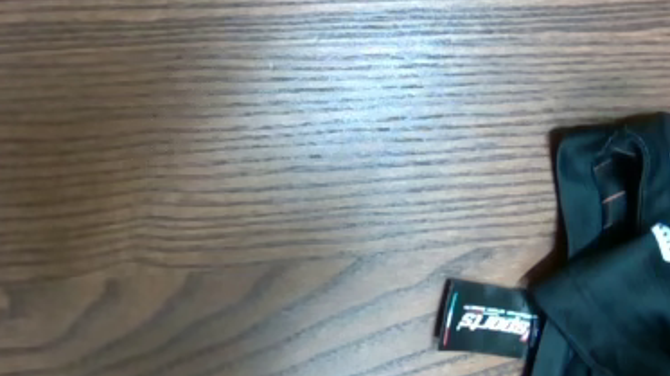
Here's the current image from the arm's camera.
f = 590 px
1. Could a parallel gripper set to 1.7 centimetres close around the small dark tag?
No.
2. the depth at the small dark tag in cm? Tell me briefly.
It's roughly 24.5 centimetres from the lens.
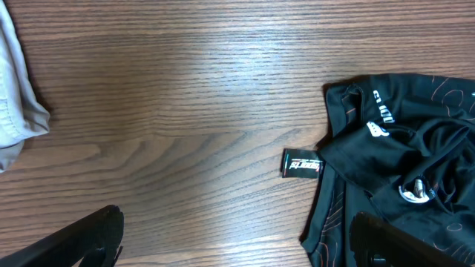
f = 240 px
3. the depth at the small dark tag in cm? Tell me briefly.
It's roughly 24.6 centimetres from the lens.
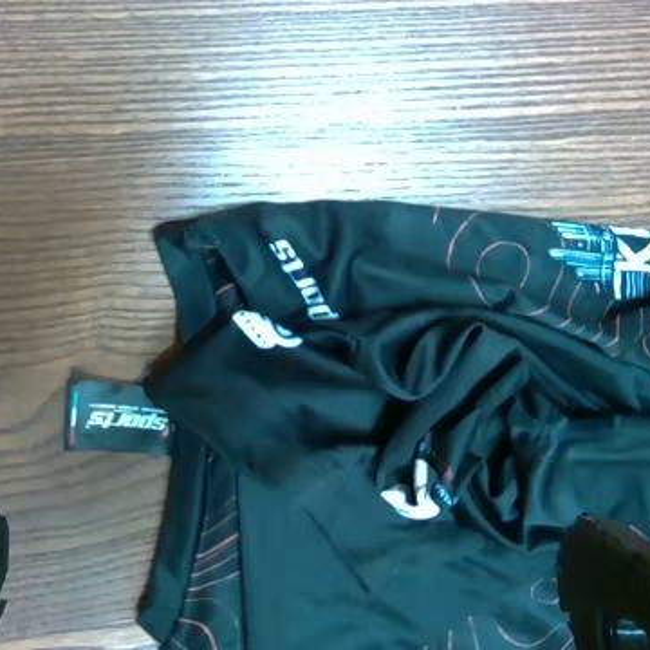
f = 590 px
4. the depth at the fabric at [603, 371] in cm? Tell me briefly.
It's roughly 26.0 centimetres from the lens.
